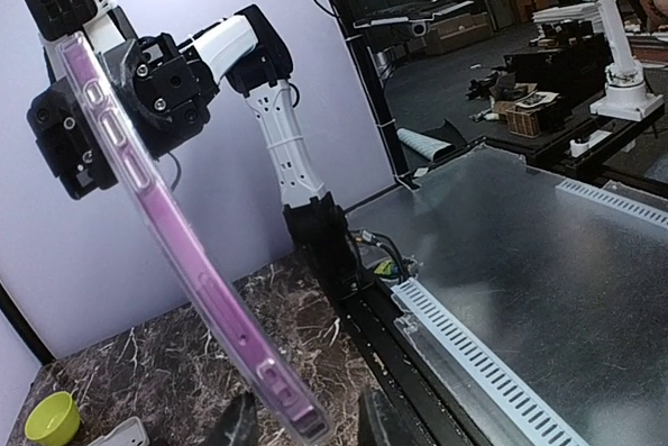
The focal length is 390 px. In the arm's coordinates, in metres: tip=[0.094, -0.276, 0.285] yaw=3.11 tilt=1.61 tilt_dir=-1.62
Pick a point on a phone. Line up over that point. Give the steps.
Phone: at (280, 388)
Where the gripper would land: (308, 408)
Gap right in the image: about -0.002 m
Gap up in the image: about -0.002 m
Image right, in the arm's axes = (cos(yaw), sin(yaw)) = (cos(3.11), sin(3.11)) = (-1.000, 0.032)
Image up, in the arm's axes = (-sin(yaw), cos(yaw)) = (-0.032, -1.000)
Move = gap right * image right + gap up * image up = -0.002 * (-1.000, 0.032) + (-0.002) * (-0.032, -1.000) = (0.002, 0.002) m
Target = tip + move = (0.094, -0.276) + (0.002, 0.002) = (0.096, -0.274) m
Distance to move = sqrt(0.002^2 + 0.002^2) = 0.003 m
Already lined up (within 0.02 m)? 0.003 < 0.02, so yes
